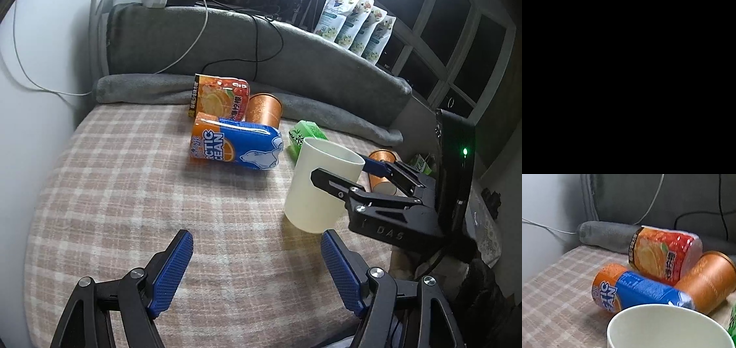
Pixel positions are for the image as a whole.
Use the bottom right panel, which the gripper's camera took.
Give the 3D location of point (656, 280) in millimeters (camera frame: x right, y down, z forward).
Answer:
(41, 29, 310)

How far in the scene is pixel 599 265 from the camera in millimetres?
407

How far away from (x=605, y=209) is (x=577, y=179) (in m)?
0.128

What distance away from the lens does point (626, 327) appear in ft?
0.420

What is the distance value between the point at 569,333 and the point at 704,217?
0.296m

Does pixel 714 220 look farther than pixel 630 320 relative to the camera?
Yes

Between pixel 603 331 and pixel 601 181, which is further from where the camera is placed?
pixel 601 181

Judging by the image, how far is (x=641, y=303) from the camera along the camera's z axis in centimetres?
21.0

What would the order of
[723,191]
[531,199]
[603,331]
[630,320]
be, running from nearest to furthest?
[630,320]
[603,331]
[723,191]
[531,199]

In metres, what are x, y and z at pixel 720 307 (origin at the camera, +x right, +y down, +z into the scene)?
(0.129, 0.064, 0.264)

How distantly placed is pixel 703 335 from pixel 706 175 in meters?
0.289

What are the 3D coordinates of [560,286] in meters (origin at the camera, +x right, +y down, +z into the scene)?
(-0.129, 0.042, 0.364)

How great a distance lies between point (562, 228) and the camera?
53.1 cm

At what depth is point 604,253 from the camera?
0.453 m

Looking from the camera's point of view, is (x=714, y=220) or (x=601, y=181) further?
(x=601, y=181)

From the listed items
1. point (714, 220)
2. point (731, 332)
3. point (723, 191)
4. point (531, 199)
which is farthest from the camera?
point (531, 199)

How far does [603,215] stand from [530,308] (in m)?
0.301

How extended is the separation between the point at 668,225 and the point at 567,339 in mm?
292

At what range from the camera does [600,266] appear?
0.404 meters

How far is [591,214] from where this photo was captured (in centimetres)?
55.3

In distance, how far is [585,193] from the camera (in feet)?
1.758

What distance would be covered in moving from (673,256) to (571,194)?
375mm

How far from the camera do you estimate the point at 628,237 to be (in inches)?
16.70
